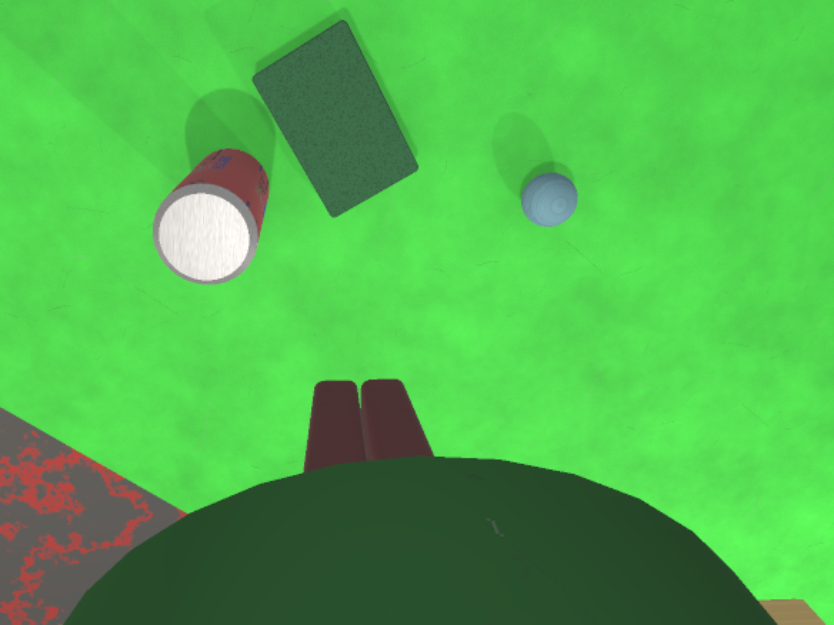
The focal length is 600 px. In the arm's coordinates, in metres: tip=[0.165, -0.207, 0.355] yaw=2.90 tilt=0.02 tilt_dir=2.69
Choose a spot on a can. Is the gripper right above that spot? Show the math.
Can: pixel (213, 219)
Spot straight below the gripper: (317, 167)
Offset right in the picture ≈ -0.055 m
Offset up in the picture ≈ -0.006 m
Picture right, in the arm's axes = (cos(yaw), sin(yaw)) = (cos(2.90), sin(2.90)) = (-0.971, 0.239)
Picture up, in the arm's axes = (-sin(yaw), cos(yaw)) = (-0.239, -0.971)
Move = offset right × picture right + offset up × picture up = -0.055 × (-0.971, 0.239) + (-0.006) × (-0.239, -0.971) = (0.055, -0.007) m
Target = tip + move = (0.165, -0.207) + (0.055, -0.007) = (0.220, -0.214) m
Length of the move = √(0.055² + (-0.007)²) = 0.055 m
Lined up (within 0.02 m)? 0.055 ≥ 0.02, so no
